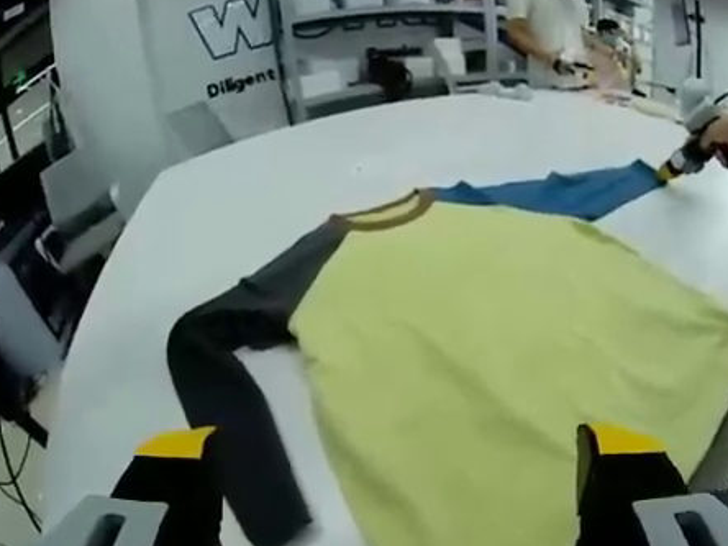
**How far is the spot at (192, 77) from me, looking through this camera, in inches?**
80.9 inches

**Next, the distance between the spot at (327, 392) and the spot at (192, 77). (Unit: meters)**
2.689 meters

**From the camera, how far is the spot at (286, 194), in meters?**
0.551 meters

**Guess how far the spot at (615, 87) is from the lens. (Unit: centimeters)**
130.1 centimeters

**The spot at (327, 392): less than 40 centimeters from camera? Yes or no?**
yes

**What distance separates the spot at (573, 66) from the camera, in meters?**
1.157 meters

